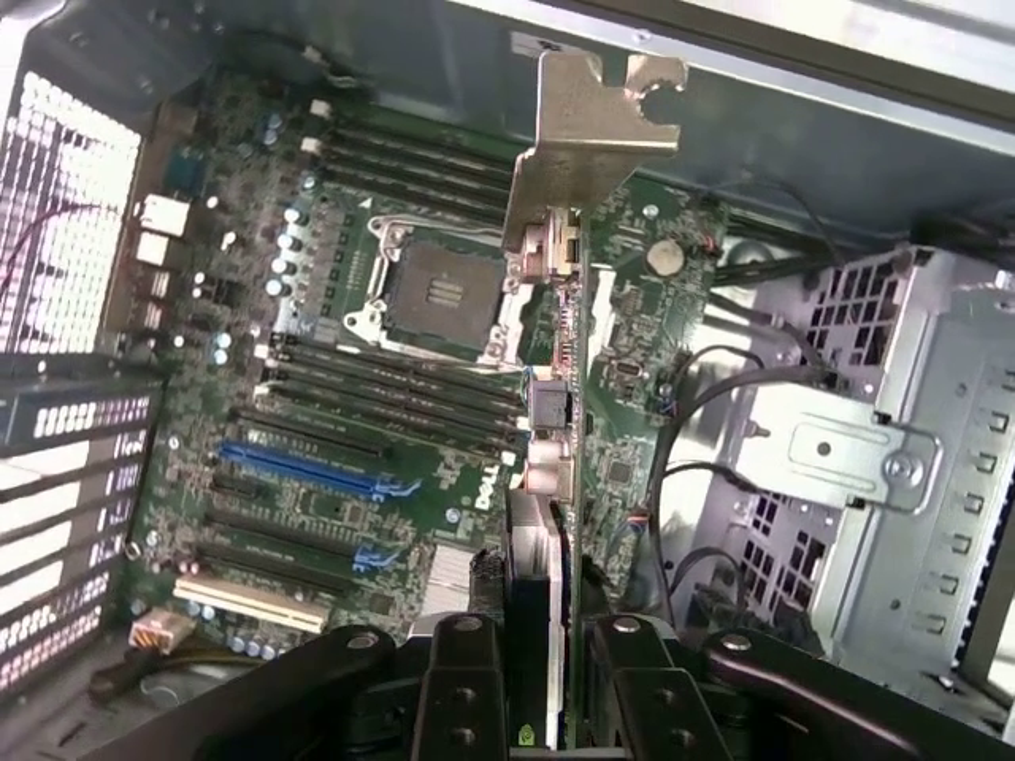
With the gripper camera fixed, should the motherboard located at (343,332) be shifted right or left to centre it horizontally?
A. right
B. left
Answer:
A
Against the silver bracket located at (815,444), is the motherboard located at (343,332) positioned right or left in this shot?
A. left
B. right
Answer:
A
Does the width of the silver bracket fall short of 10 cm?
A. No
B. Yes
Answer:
B
